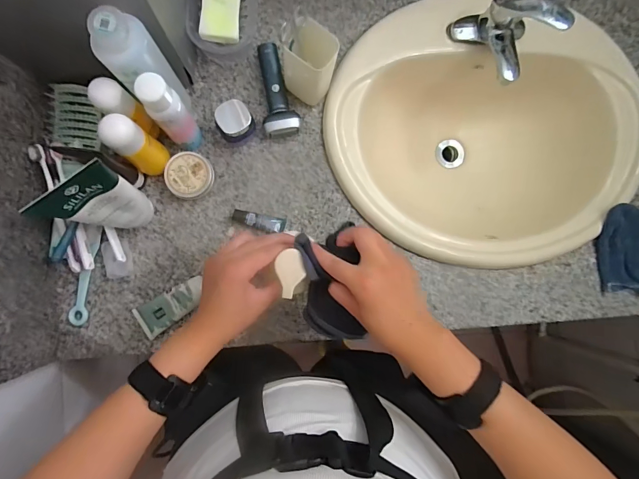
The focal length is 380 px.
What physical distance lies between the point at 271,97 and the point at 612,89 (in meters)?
0.549

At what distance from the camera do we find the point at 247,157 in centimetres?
58.8

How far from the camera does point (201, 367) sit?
38.5cm

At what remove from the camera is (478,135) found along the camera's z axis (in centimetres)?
70.5

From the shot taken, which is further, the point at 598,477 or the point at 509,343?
the point at 509,343

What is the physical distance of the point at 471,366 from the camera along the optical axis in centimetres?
35.8

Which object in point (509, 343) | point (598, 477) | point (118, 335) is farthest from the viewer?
point (509, 343)

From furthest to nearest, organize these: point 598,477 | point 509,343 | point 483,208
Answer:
point 509,343
point 483,208
point 598,477

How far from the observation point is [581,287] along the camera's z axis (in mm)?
621

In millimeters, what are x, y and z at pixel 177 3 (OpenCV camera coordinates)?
(-199, -332, 522)

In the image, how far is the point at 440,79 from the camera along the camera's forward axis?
2.178ft

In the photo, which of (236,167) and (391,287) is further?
(236,167)

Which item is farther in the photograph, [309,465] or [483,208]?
[483,208]

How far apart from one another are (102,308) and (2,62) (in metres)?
0.351

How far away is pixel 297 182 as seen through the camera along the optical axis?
593mm

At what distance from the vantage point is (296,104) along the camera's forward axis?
59.6cm

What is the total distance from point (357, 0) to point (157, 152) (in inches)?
16.02

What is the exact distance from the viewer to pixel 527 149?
66.6 centimetres

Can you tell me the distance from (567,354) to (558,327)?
0.082 meters

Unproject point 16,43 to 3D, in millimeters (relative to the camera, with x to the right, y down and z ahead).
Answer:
(-397, -257, 483)

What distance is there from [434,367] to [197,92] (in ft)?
1.689

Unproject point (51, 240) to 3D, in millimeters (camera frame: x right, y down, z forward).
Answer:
(-385, 1, 532)
